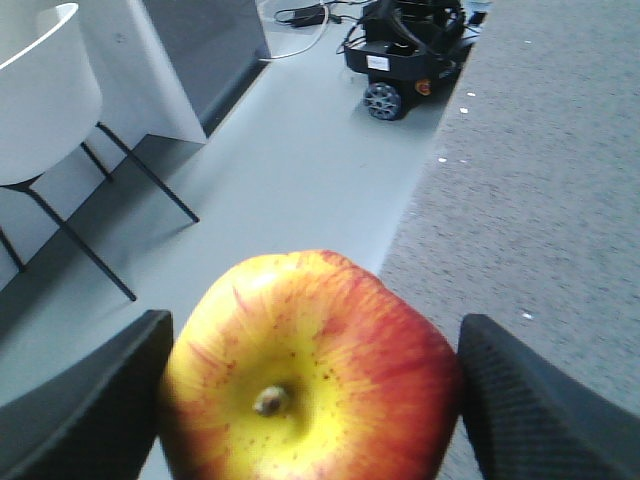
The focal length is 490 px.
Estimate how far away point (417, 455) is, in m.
0.096
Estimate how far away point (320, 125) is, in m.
1.999
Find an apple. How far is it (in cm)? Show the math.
Pixel: (305, 374)
Edges: (167, 365), (458, 365)
Size in pixels = 458 − 167 = 291 px
Actual size ≈ 6.2 cm
Distance from the camera = focal length × actual size ÷ size in pixels = 490 × 6.2 ÷ 291 = 10.4 cm
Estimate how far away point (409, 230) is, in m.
0.482
